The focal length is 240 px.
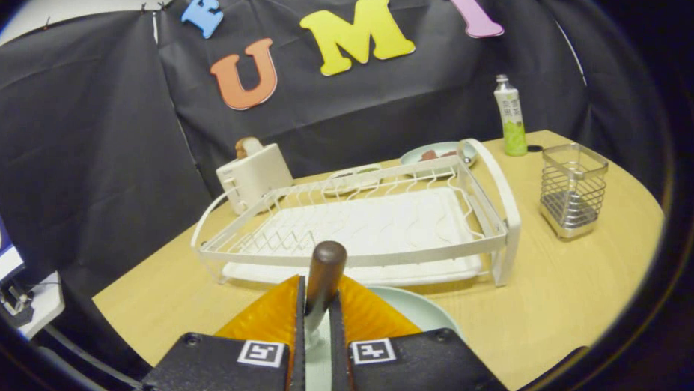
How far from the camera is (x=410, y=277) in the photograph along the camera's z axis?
24.9cm

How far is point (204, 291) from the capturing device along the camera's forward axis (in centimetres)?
34.3

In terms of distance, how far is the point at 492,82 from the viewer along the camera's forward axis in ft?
2.149

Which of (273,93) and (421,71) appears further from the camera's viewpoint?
(273,93)

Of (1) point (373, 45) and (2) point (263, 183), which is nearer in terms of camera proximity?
(2) point (263, 183)

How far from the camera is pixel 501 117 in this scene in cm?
47.1

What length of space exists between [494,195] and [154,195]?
3.719 feet

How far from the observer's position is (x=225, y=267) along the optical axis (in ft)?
1.153

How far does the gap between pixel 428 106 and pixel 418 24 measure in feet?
1.201

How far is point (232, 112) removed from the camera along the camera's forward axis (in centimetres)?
85.9

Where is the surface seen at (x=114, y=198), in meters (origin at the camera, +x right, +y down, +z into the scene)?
(-0.875, 0.033, 0.597)

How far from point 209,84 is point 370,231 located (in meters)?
0.974

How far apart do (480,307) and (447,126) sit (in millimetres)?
737

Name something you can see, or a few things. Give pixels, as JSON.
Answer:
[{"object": "counter", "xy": [547, 296]}]

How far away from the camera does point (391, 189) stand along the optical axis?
0.509 meters

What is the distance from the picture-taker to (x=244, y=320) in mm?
89

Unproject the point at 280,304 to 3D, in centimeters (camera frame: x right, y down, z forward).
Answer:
(-3.1, 6.4, 10.7)
